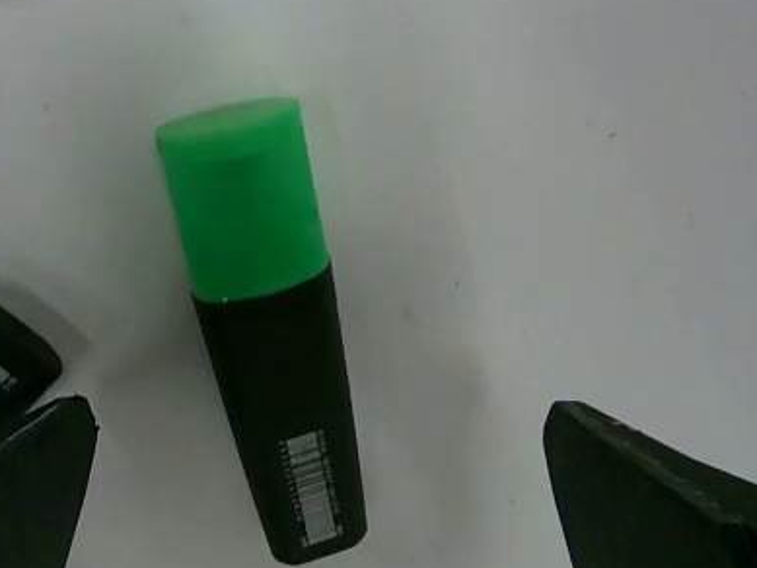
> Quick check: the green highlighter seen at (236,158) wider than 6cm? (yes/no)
No.
